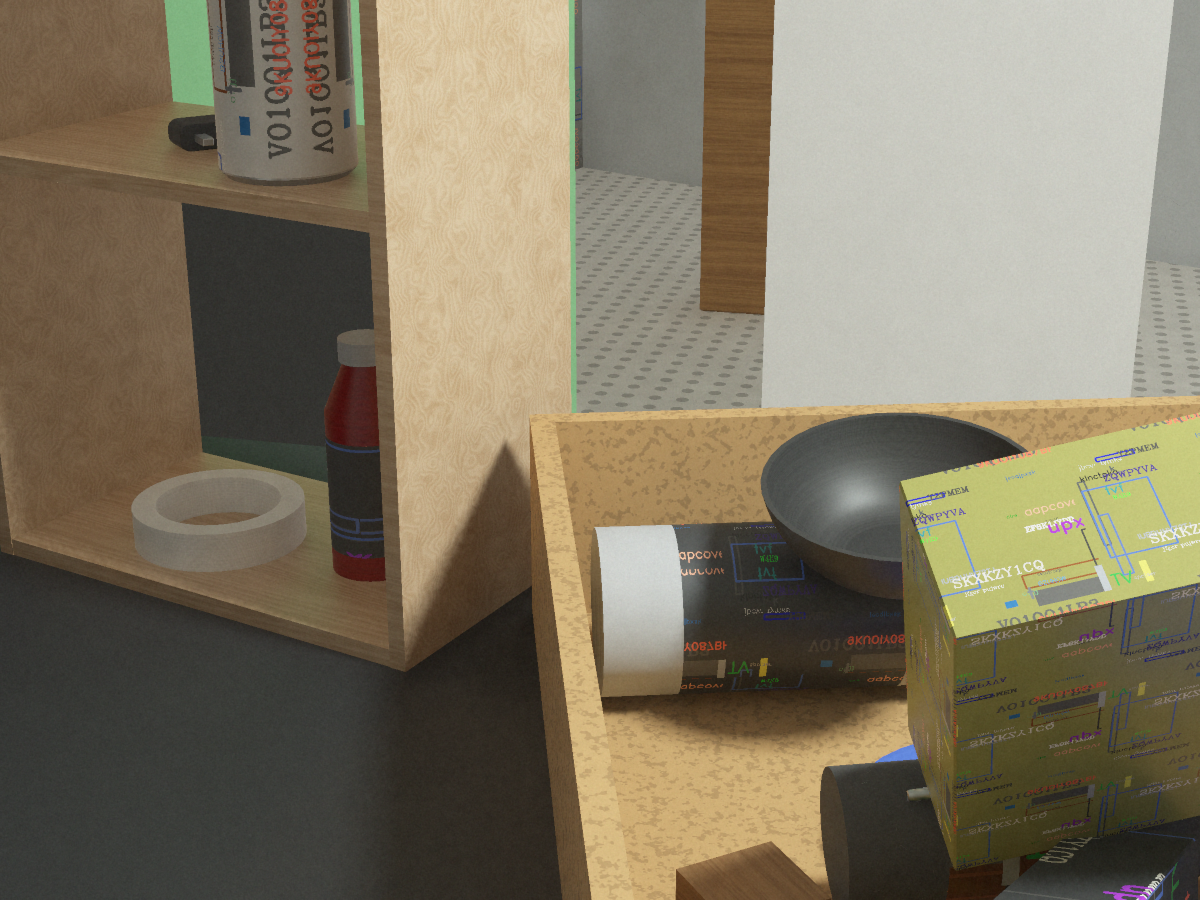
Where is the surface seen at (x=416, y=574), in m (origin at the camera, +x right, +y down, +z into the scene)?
(-0.098, 0.067, 0.989)

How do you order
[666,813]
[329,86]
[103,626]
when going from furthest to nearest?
[103,626]
[329,86]
[666,813]

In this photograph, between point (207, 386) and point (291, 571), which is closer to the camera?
point (291, 571)

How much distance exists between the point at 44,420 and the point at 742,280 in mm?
2592

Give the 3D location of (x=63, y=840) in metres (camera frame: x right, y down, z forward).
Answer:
(-0.246, 0.179, 0.846)

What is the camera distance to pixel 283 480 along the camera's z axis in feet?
3.81

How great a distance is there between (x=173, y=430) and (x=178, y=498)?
0.10 metres

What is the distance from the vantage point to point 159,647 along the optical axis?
102.5cm

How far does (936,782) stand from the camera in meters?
0.70

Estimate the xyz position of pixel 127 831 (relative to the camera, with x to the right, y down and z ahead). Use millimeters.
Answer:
(-218, 176, 853)

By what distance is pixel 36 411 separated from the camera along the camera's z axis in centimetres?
113.5

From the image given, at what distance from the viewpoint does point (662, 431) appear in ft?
3.35

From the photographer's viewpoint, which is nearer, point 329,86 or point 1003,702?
point 1003,702

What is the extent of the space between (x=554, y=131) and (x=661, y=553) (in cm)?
25.5

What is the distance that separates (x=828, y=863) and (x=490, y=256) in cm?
38.7

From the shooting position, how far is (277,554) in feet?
3.64

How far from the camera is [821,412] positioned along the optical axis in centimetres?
102.9

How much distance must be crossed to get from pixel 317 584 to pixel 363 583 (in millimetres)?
27

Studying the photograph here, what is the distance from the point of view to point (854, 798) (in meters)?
0.73

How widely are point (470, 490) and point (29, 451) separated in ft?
0.99

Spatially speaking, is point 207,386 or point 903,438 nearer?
point 903,438

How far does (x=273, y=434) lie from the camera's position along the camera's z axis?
2.32 meters

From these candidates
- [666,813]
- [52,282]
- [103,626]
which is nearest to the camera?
[666,813]
